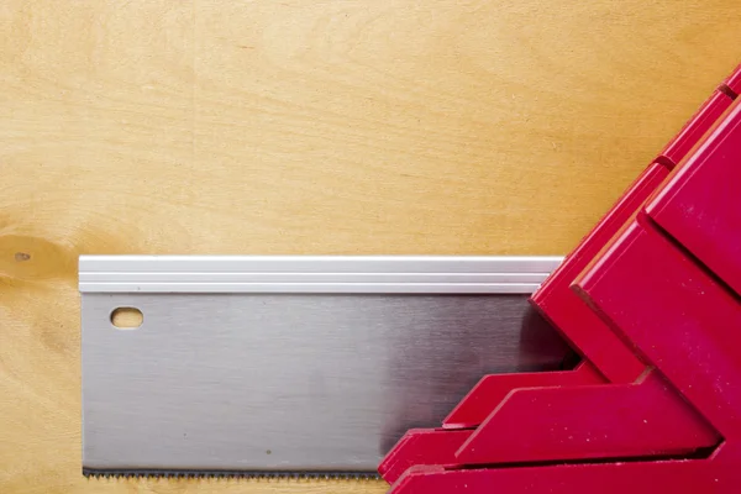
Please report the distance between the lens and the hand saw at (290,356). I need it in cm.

48.8

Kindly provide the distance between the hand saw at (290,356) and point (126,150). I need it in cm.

12.9

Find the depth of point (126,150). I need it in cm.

48.6

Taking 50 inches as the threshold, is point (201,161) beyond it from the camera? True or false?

false

